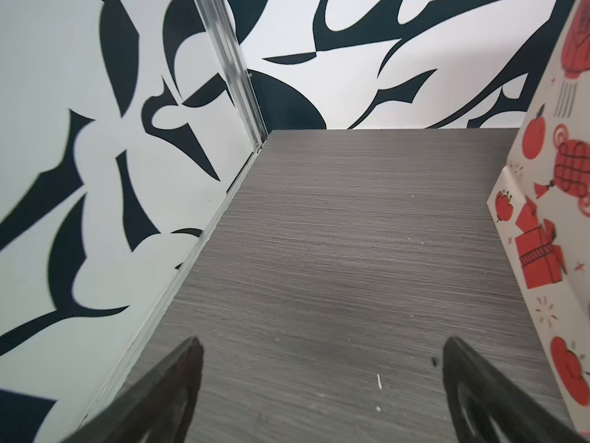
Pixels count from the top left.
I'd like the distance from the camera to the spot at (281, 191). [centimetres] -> Approximately 39.7 centimetres.
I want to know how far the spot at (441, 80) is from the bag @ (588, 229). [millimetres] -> About 334 millimetres.
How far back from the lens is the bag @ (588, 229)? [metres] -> Close to 0.140 metres.
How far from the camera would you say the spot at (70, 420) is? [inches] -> About 11.9 inches.
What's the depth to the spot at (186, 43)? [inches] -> Depth: 15.2 inches.
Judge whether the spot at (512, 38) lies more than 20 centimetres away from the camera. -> Yes
